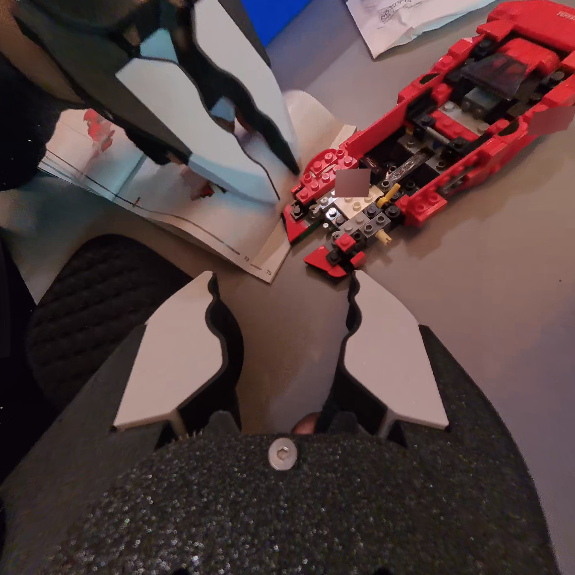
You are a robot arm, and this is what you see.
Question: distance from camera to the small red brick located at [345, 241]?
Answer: The distance between the lens and the small red brick located at [345, 241] is 13.0 centimeters.

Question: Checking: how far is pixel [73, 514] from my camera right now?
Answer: Pixel [73, 514] has a depth from the camera of 4.5 centimeters.

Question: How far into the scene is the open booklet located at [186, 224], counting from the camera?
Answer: The distance between the camera and the open booklet located at [186, 224] comes out to 18.3 centimeters.

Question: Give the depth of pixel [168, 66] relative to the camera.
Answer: The distance from the camera to pixel [168, 66] is 11.4 centimeters.

